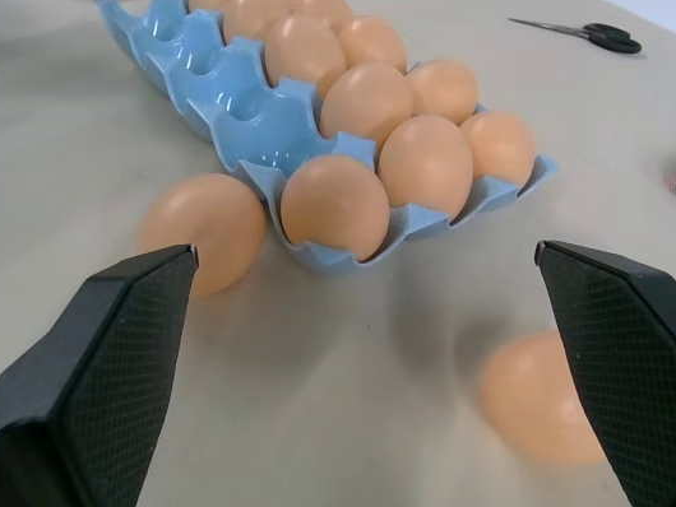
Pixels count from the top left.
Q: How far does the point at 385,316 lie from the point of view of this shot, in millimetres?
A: 195
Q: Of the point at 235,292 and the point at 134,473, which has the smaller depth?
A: point at 134,473
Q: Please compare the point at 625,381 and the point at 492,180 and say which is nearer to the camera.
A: point at 625,381
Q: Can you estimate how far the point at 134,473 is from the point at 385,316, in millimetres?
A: 131
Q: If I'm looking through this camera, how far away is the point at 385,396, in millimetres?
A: 172
